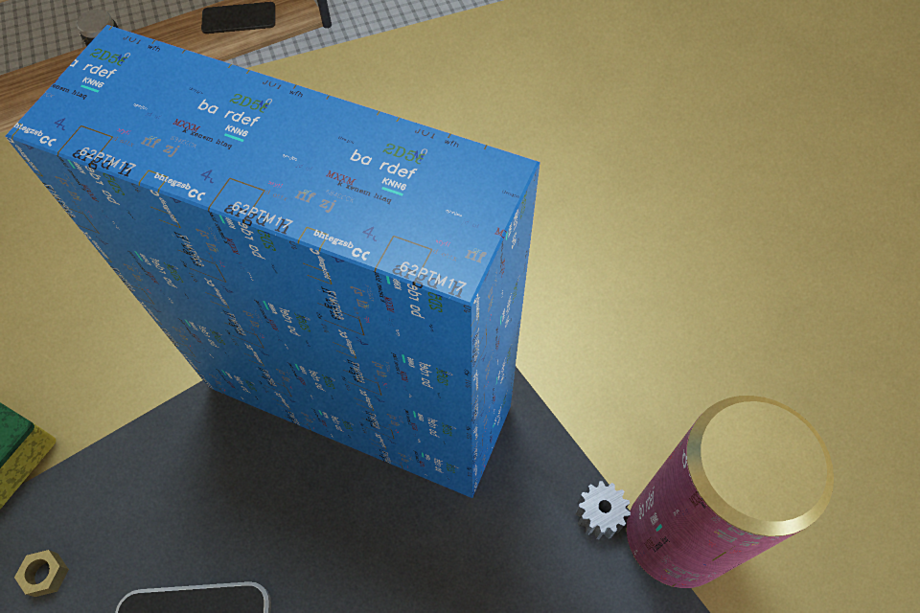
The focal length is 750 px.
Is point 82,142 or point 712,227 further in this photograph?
point 712,227

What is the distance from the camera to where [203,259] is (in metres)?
0.27

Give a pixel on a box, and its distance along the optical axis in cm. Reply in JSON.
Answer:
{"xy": [300, 245], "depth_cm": 22.4}

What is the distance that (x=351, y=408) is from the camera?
0.35m

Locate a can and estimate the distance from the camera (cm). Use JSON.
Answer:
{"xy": [730, 491], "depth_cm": 26.8}

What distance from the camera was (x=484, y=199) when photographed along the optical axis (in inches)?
9.03

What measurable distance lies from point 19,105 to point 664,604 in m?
1.45

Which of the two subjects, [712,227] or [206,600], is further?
[712,227]

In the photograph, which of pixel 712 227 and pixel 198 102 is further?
pixel 712 227

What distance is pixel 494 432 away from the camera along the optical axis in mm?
394

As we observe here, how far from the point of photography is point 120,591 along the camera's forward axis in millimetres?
383

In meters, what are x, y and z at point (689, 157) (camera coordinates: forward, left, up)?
(0.511, -0.156, 0.101)

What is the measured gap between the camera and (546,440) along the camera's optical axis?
1.369 feet

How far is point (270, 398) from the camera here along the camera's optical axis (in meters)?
0.40

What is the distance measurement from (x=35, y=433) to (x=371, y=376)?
0.721ft

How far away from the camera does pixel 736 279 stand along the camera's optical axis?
0.47 m

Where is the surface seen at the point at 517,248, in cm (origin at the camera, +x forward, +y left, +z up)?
(25.5, -2.0, 2.0)

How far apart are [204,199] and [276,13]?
1400 mm

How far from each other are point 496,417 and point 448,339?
0.15 metres
